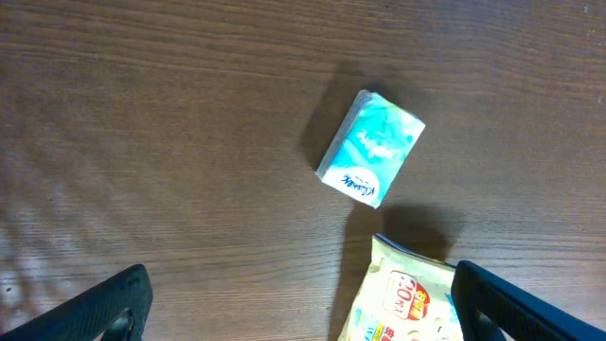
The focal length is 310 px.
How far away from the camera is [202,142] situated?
0.229m

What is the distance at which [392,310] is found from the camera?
245 mm

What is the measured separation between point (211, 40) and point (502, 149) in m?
0.262

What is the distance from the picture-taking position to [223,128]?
22.9 cm

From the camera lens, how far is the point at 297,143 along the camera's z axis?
9.52 inches

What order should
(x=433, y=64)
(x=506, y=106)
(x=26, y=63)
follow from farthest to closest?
(x=506, y=106) > (x=433, y=64) > (x=26, y=63)

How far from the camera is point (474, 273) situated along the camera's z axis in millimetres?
85

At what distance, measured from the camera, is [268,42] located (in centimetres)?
22.1

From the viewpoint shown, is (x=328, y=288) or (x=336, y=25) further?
(x=328, y=288)

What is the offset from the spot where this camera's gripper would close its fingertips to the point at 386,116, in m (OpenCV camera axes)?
(0.060, -0.073, 0.125)

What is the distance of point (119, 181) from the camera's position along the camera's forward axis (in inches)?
8.85

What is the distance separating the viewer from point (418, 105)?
0.252 meters

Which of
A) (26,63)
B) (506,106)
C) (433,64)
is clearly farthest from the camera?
(506,106)

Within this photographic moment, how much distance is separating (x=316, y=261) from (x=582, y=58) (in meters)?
0.295

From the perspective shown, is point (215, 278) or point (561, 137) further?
point (561, 137)

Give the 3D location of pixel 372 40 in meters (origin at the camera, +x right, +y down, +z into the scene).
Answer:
(0.052, -0.100, 0.233)

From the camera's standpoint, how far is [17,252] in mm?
224

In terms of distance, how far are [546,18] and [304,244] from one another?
27.8 cm

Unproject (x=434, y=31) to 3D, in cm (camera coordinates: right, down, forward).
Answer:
(10.2, -11.0, 24.0)

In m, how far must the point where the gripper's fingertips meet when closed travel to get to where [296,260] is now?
0.175

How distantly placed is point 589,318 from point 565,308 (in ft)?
0.130

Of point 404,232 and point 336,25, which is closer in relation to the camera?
point 336,25

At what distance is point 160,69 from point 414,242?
252 millimetres

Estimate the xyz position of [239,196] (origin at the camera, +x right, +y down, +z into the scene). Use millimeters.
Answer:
(-51, 20, 243)

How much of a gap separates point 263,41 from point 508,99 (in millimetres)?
215

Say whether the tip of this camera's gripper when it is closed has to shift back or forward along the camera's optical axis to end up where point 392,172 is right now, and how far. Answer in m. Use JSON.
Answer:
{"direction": "forward", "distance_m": 0.138}

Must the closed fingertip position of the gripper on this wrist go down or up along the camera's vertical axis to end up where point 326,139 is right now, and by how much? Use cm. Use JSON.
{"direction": "up", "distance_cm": 5.9}
